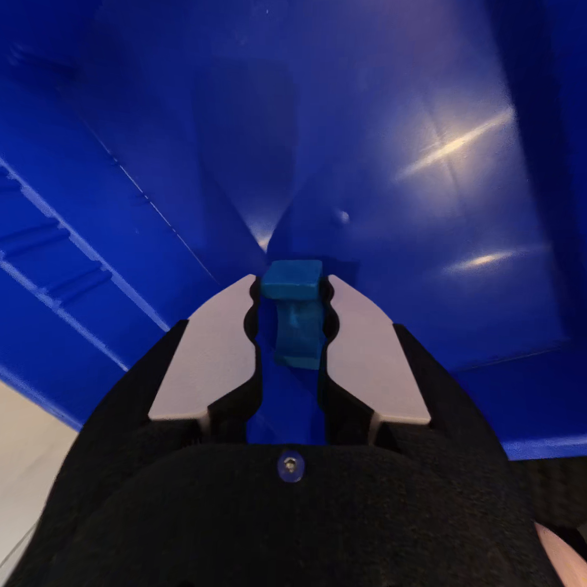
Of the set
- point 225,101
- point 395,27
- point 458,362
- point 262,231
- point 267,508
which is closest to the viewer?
point 267,508

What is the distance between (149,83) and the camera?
0.385ft

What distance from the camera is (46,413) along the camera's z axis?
5.713 ft

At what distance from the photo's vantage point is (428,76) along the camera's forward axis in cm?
9.7

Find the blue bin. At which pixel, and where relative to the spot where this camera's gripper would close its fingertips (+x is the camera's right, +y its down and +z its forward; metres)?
(413,159), offset (0.055, -0.053, -0.032)

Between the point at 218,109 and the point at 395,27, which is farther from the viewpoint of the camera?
the point at 218,109

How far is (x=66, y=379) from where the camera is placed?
9.4cm

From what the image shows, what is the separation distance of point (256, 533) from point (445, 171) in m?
0.141

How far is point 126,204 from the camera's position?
0.136 m

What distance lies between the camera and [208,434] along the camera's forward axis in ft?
0.212

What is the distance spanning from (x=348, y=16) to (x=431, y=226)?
0.092m

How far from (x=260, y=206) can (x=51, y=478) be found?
2572 mm

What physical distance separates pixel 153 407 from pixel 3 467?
8.252ft

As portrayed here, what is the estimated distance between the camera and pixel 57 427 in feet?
5.807

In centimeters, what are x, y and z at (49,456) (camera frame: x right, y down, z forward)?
(-167.3, 112.2, 169.2)

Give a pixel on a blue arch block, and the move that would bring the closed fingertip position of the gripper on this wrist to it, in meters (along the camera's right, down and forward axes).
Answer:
[293, 312], offset (0.001, 0.019, 0.001)

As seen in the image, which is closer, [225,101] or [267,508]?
[267,508]

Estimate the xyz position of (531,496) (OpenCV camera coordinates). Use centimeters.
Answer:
(19.1, 16.2, 19.7)

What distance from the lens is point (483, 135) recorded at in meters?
0.103
